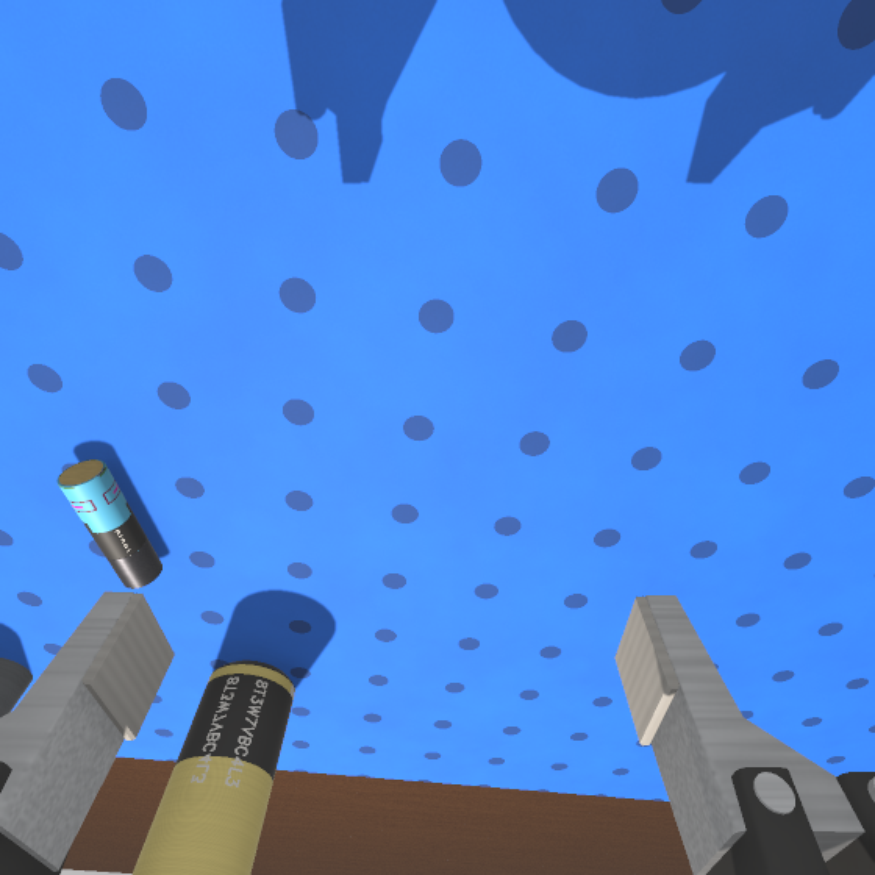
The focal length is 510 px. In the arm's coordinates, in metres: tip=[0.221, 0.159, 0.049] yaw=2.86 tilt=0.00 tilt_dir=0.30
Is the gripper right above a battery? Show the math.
Battery: at (111, 522)
Where the gripper would land: (418, 359)
Gap right in the picture ≈ -0.135 m
Gap up in the picture ≈ -0.071 m
Picture right, in the arm's axes = (cos(yaw), sin(yaw)) = (cos(2.86), sin(2.86)) = (-0.961, 0.278)
Picture up, in the arm's axes = (-sin(yaw), cos(yaw)) = (-0.278, -0.961)
Move = gap right × picture right + gap up × picture up = -0.135 × (-0.961, 0.278) + (-0.071) × (-0.278, -0.961) = (0.149, 0.031) m
Goal = tip + move = (0.221, 0.159) + (0.149, 0.031) = (0.370, 0.190) m
Length of the move = √(0.149² + 0.031²) = 0.152 m
Lined up (within 0.02 m)? 0.152 ≥ 0.02, so no
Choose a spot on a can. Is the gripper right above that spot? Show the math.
Can: at (222, 775)
Where the gripper would land: (418, 359)
Gap right in the picture ≈ -0.102 m
Gap up in the picture ≈ -0.201 m
Picture right, in the arm's axes = (cos(yaw), sin(yaw)) = (cos(2.86), sin(2.86)) = (-0.961, 0.278)
Picture up, in the arm's axes = (-sin(yaw), cos(yaw)) = (-0.278, -0.961)
Move = gap right × picture right + gap up × picture up = -0.102 × (-0.961, 0.278) + (-0.201) × (-0.278, -0.961) = (0.154, 0.165) m
Goal = tip + move = (0.221, 0.159) + (0.154, 0.165) = (0.375, 0.324) m
Length of the move = √(0.154² + 0.165²) = 0.226 m
Lined up (within 0.02 m)? 0.226 ≥ 0.02, so no
